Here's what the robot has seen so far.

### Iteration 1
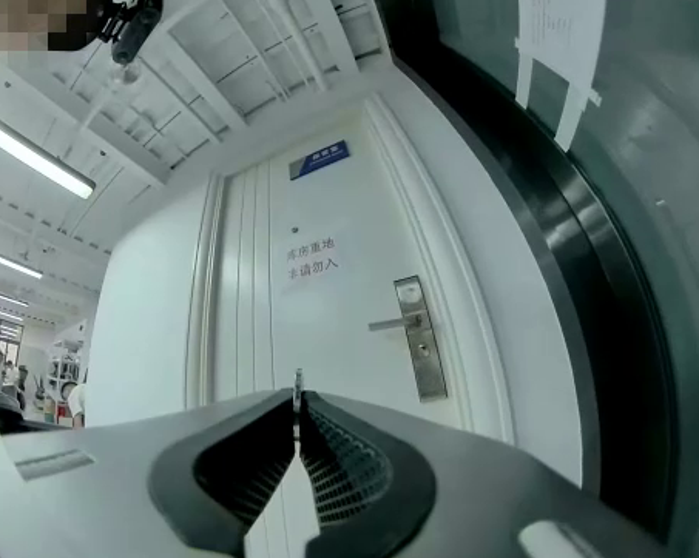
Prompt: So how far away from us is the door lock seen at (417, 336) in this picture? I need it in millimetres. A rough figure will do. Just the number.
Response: 615


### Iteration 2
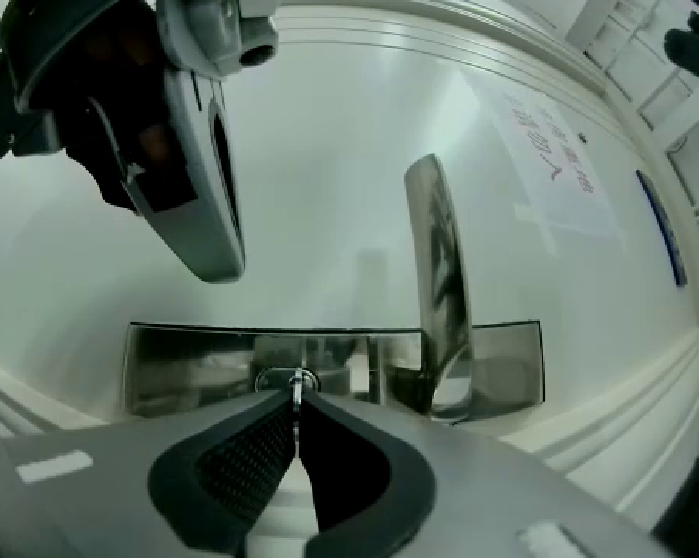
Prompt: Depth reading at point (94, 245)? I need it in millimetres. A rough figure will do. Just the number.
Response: 136

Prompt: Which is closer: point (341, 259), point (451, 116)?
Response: point (341, 259)


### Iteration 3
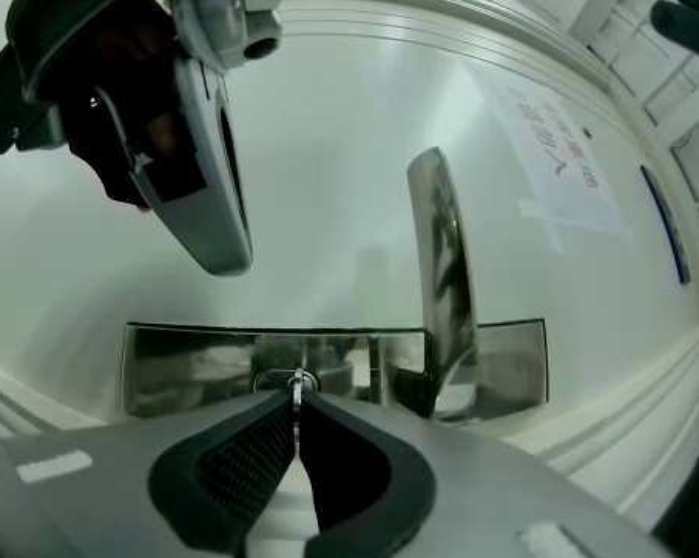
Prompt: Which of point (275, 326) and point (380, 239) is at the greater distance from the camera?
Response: point (380, 239)


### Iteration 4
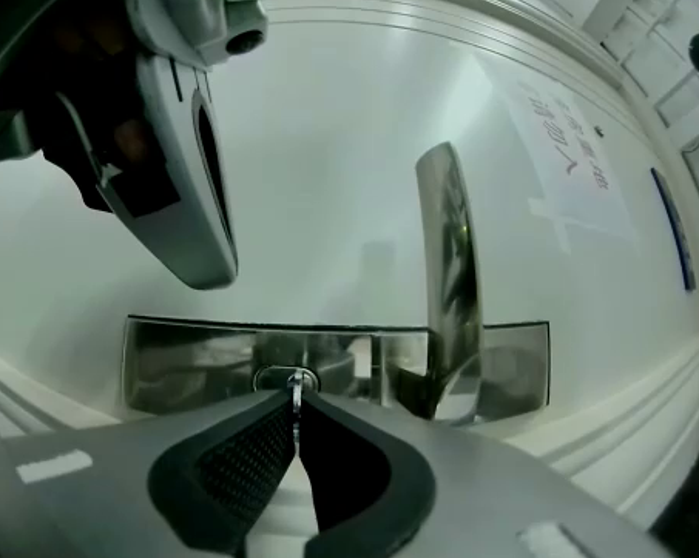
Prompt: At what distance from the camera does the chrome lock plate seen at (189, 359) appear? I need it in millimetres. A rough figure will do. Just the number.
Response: 124


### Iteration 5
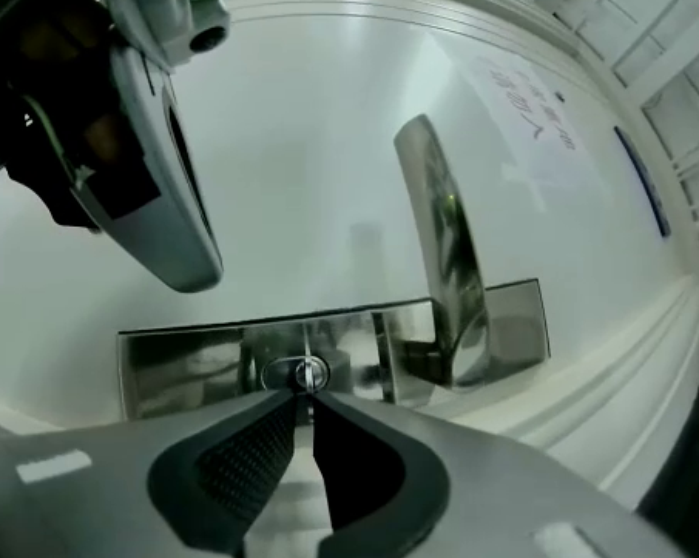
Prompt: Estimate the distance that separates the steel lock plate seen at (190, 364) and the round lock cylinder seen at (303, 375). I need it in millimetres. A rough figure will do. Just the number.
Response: 71

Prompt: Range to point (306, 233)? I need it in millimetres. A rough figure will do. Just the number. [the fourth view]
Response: 159

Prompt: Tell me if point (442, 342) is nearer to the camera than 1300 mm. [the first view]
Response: yes

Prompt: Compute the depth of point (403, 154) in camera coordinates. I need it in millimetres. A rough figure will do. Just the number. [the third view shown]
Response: 200

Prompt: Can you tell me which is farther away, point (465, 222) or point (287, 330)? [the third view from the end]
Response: point (465, 222)

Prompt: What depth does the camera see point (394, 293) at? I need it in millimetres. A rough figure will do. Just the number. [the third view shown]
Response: 164

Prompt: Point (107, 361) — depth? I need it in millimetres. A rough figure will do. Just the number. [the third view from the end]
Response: 113

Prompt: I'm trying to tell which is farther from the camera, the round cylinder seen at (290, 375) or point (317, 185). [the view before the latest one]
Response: point (317, 185)

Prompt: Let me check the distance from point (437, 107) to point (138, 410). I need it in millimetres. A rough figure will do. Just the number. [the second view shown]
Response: 424

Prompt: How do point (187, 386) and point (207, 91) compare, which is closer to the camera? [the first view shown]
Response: point (187, 386)

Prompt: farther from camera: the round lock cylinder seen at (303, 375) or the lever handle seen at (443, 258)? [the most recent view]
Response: round lock cylinder

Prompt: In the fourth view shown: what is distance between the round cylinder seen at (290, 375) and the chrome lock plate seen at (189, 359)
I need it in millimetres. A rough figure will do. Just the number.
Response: 69

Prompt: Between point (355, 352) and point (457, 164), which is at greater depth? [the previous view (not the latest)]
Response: point (355, 352)

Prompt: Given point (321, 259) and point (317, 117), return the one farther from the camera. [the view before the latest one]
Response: point (317, 117)

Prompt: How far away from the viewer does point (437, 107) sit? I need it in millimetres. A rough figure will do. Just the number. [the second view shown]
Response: 249

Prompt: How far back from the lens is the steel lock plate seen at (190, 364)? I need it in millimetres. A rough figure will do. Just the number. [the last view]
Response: 119

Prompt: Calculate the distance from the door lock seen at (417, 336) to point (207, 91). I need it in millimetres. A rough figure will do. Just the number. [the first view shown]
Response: 1727

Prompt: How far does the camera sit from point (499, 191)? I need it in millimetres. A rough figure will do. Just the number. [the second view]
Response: 219

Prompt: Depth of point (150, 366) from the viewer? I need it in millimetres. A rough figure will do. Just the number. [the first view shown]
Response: 858

